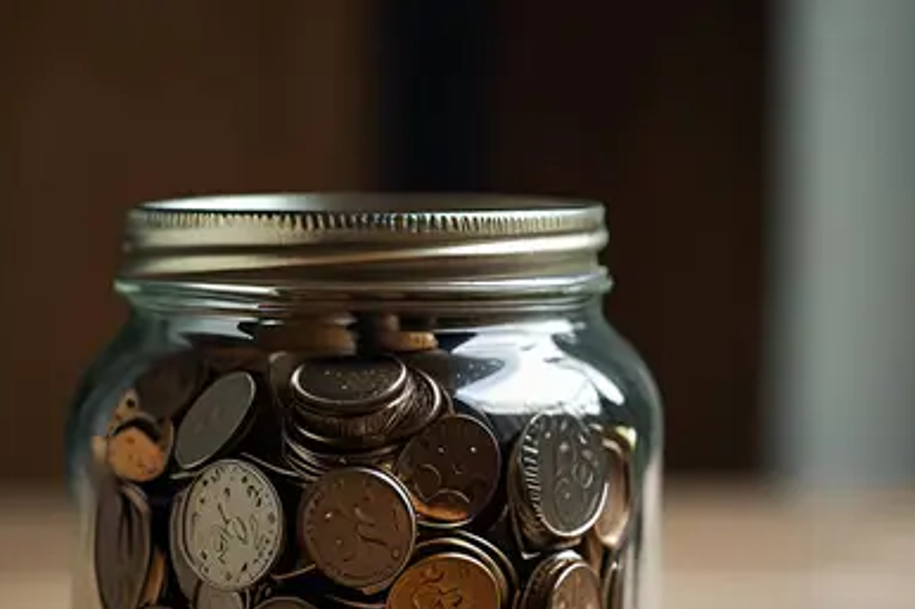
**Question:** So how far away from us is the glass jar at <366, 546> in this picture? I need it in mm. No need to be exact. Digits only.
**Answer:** 590

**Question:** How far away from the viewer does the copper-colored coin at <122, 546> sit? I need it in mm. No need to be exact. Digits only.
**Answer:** 627

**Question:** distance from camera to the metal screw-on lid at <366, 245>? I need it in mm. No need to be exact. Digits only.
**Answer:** 603

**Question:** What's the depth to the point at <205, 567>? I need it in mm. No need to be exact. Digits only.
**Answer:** 605

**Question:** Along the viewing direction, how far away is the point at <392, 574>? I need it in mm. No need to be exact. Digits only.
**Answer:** 591

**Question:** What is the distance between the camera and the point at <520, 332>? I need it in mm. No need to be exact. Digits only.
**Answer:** 625

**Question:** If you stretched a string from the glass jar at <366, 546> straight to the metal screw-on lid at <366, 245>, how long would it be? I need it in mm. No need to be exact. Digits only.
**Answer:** 52

